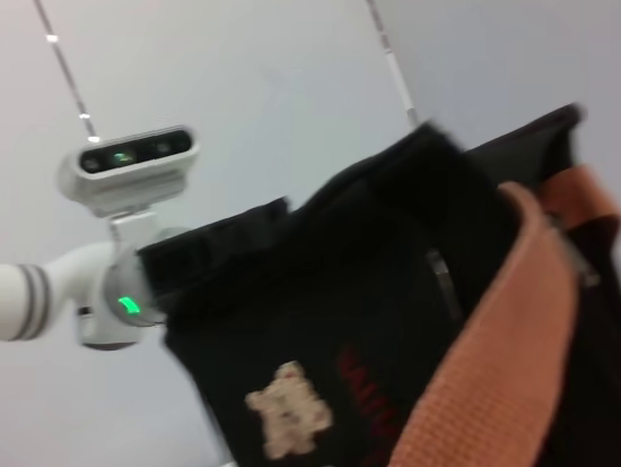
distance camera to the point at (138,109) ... 82.6 centimeters.
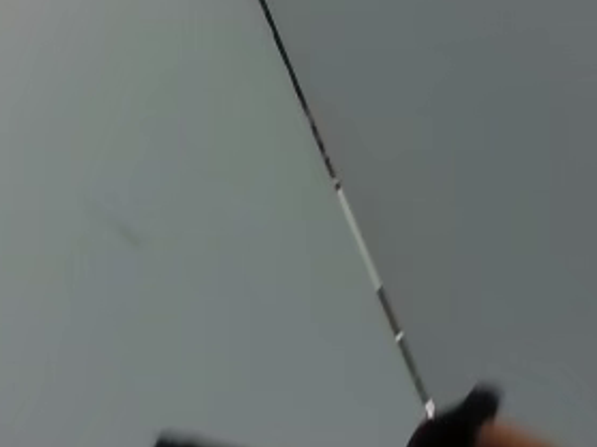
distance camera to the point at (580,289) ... 74.8 centimeters.
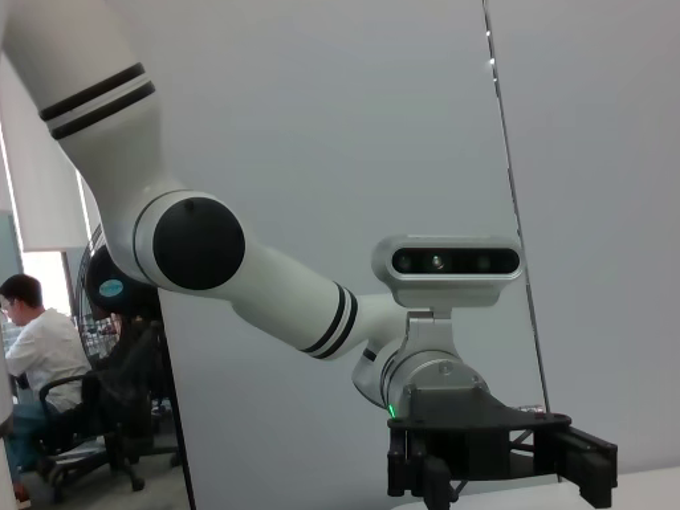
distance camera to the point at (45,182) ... 359.4 centimeters.
